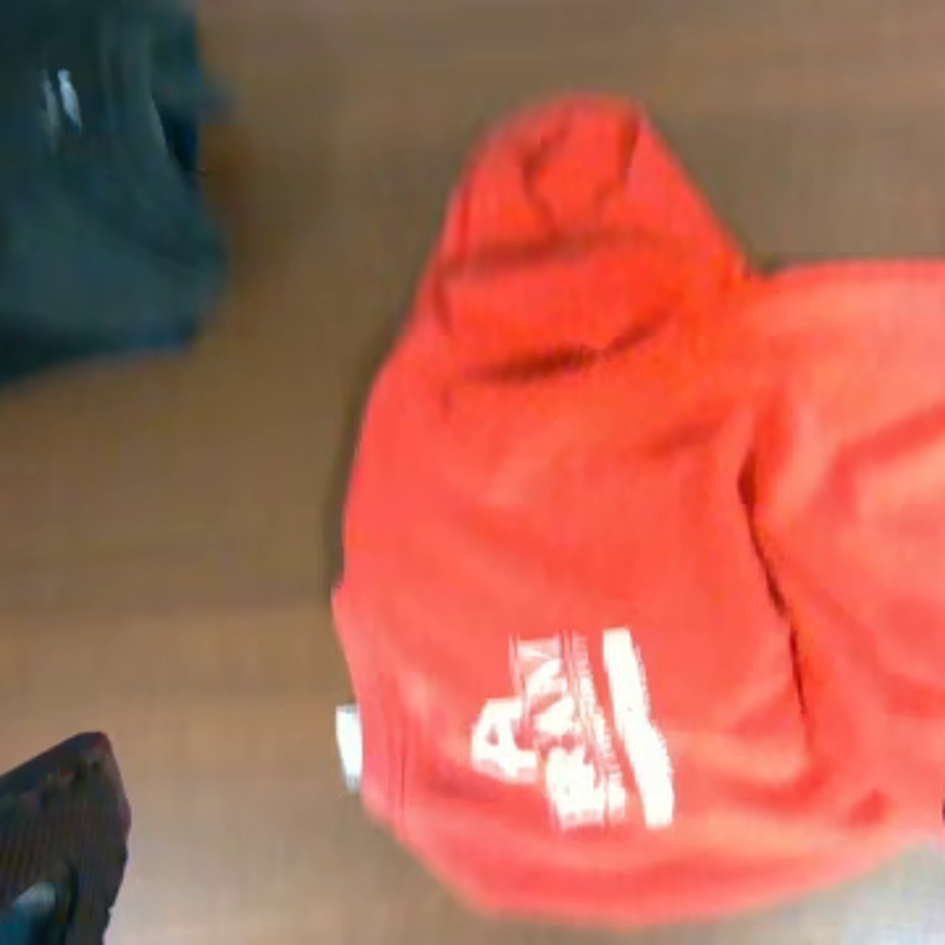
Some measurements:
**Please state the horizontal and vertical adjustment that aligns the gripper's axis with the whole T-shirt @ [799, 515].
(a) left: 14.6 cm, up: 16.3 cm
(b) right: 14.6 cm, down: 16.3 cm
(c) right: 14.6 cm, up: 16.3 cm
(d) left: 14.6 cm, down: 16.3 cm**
(b) right: 14.6 cm, down: 16.3 cm

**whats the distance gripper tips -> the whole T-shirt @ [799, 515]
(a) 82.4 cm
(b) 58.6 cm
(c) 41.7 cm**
(c) 41.7 cm

